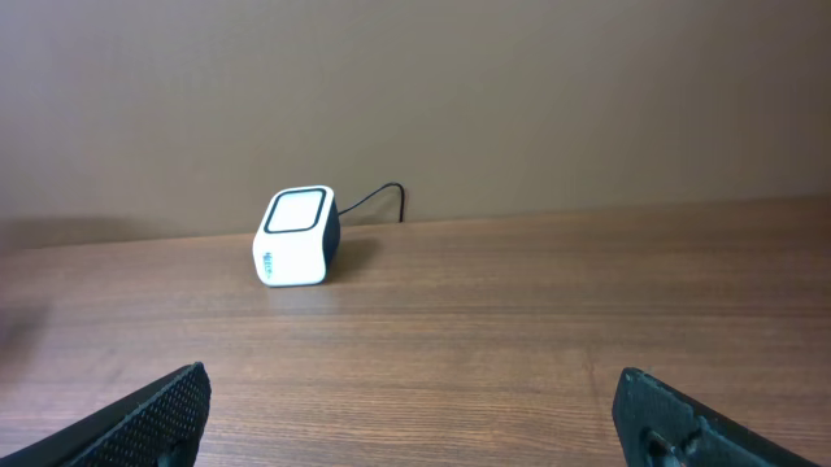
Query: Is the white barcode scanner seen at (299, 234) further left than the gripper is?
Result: yes
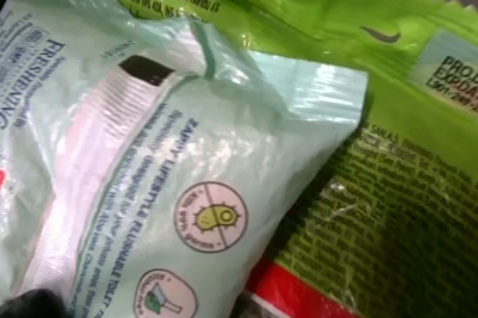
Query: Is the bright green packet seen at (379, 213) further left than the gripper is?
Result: no
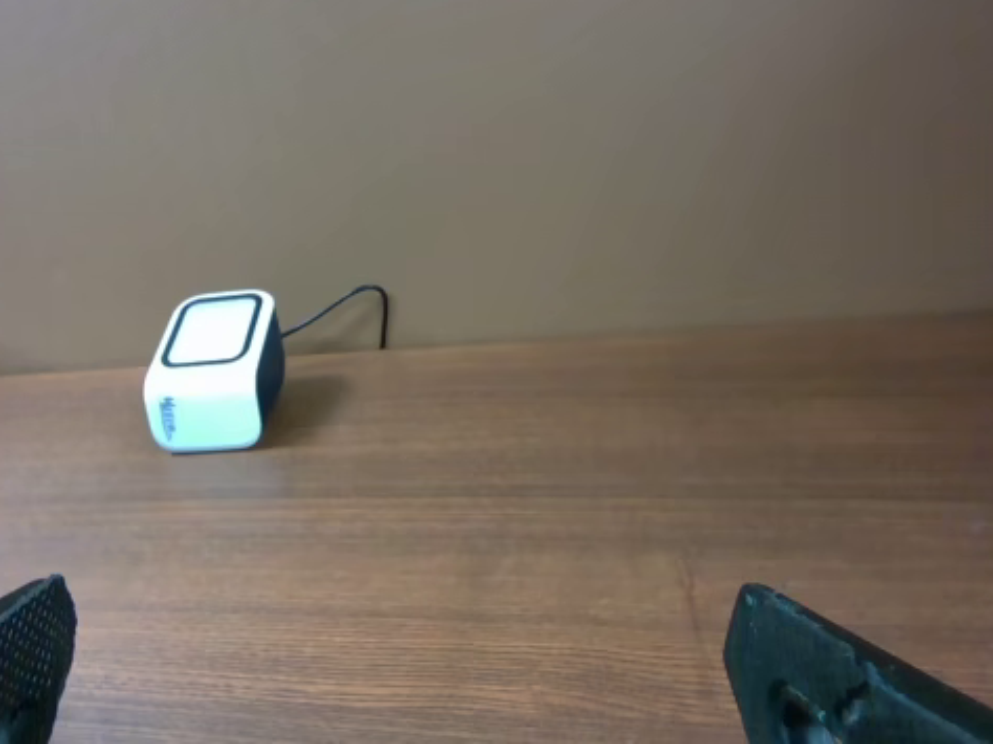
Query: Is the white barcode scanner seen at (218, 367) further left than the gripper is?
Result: yes
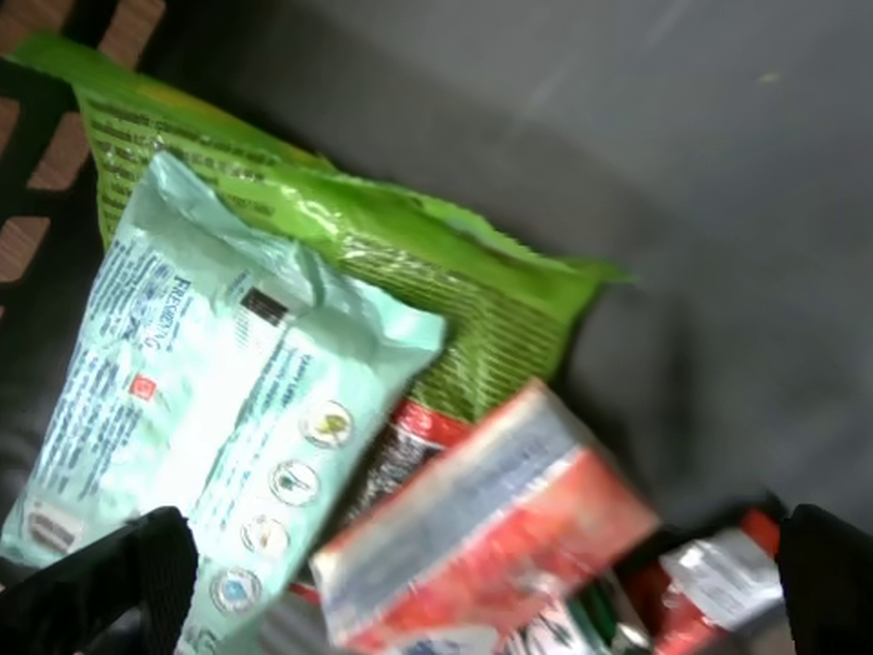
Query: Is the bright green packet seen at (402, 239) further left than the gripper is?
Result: yes
